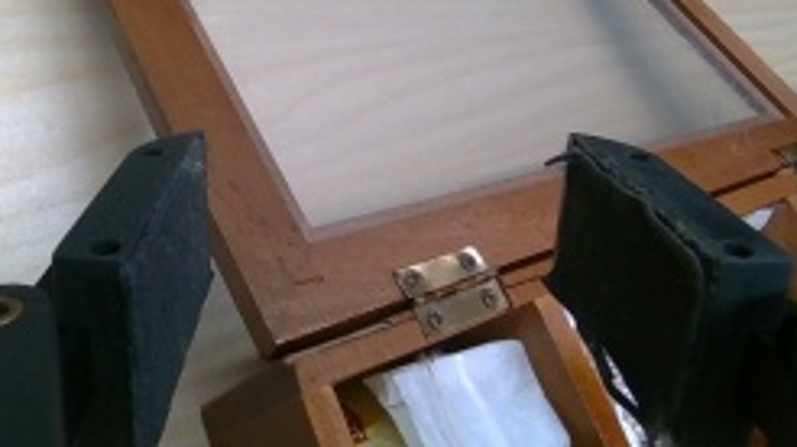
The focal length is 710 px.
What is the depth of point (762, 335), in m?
0.070
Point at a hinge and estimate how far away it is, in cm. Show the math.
Pixel: (455, 289)
Endpoints: (437, 258), (468, 326)
Apparent span = sqrt((468 - 437)^2 + (326 - 258)^2) = 75 px
Real span: about 1.6 cm
Distance from the camera = focal length * real span / apparent span = 710 * 1.6 / 75 = 15.1 cm
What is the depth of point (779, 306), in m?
0.070
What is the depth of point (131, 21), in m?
0.166
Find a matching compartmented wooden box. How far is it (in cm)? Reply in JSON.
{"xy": [400, 14], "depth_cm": 25.2}
